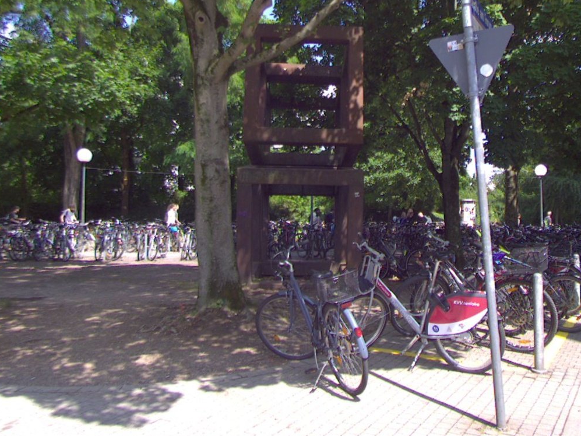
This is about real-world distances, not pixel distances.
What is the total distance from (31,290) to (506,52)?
10018 millimetres

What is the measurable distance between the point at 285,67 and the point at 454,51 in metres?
9.02

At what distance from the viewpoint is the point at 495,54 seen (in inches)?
177

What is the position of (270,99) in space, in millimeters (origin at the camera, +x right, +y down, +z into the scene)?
(-508, -2889, 14641)

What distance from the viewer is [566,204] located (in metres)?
45.2

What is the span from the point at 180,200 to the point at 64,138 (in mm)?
13202

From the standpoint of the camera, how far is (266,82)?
13.2 meters

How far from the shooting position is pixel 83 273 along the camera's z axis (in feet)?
46.2

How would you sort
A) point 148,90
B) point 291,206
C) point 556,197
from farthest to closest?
point 556,197 → point 291,206 → point 148,90

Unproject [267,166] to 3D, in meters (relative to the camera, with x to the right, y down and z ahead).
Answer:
(-0.39, -0.86, 10.03)

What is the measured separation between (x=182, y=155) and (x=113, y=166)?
15586mm

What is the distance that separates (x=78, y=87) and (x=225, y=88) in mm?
7343

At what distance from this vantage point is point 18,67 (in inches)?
477

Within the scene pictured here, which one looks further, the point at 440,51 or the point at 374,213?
the point at 374,213

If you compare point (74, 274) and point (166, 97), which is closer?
point (74, 274)

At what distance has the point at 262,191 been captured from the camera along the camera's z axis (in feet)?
47.5

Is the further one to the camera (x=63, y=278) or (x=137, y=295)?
(x=63, y=278)

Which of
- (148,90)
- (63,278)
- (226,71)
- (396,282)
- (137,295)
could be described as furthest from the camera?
(148,90)

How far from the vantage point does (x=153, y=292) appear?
1056 cm

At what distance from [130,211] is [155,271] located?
25423mm

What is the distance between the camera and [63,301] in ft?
31.6

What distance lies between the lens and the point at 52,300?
9849 mm

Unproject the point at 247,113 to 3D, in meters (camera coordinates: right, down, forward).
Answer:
(-0.77, -1.84, 10.54)
